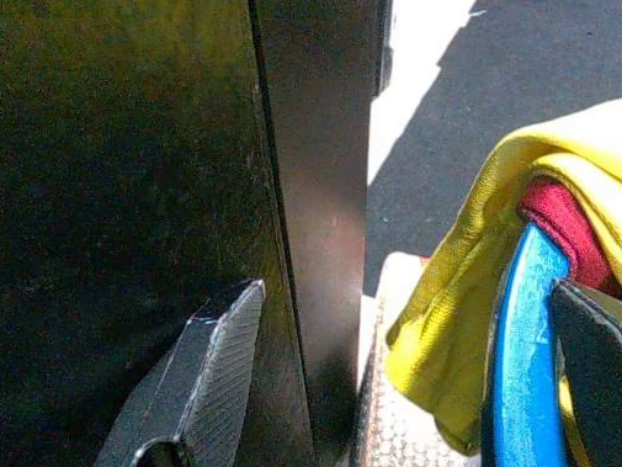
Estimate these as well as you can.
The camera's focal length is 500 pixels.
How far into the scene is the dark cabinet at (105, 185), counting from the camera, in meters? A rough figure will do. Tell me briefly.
The z-distance from the camera to the dark cabinet at (105, 185) is 0.08 m.
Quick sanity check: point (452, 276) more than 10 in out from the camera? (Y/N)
N
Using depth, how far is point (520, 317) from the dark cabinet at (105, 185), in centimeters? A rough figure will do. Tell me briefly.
From point (520, 317) to the dark cabinet at (105, 185) it is 8 cm.
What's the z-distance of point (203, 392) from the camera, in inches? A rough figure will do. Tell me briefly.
Relative to the camera, point (203, 392) sits at a depth of 3 in.
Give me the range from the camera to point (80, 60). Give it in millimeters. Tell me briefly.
From the viewpoint of this photo, point (80, 60) is 73 mm away.
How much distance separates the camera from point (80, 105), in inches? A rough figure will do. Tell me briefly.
The depth of point (80, 105) is 3 in.
